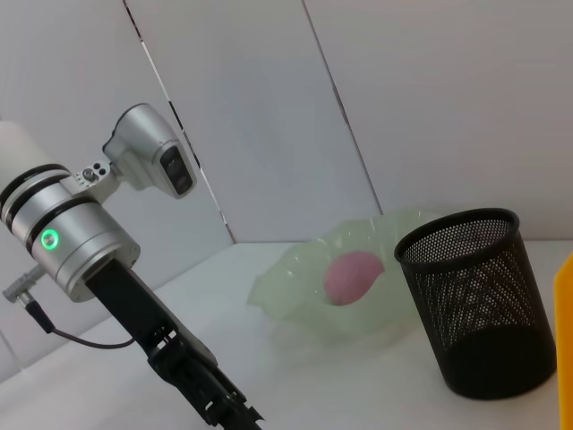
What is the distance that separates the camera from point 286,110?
28.84 inches

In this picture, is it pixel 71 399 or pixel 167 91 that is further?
pixel 167 91

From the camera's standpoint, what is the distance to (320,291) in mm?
592

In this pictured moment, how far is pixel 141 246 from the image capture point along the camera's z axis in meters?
0.92

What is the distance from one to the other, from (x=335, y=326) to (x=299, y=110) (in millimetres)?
333

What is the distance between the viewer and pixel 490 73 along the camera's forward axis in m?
0.50

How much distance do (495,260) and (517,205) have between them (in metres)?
0.24

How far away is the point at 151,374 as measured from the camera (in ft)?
1.99

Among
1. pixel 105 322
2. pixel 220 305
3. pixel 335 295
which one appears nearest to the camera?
pixel 335 295

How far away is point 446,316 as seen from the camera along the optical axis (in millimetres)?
349

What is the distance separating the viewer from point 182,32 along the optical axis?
0.83 meters

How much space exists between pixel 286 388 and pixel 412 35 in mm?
356

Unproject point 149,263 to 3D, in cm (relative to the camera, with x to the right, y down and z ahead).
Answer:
(-24.5, 8.1, 92.9)

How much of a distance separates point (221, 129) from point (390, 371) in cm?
54.7

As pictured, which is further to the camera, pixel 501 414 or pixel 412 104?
pixel 412 104

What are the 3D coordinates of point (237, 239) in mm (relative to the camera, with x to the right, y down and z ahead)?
(-102, 43, 1004)

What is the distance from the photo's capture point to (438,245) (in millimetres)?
400

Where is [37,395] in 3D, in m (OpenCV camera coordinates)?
(-0.320, 0.225, 0.687)

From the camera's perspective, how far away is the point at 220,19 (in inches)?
29.48

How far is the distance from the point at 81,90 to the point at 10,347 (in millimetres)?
407

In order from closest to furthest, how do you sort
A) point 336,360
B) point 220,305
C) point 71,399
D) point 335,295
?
1. point 336,360
2. point 335,295
3. point 71,399
4. point 220,305

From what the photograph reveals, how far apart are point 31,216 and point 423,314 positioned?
0.949 ft

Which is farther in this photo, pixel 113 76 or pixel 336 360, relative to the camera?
pixel 113 76
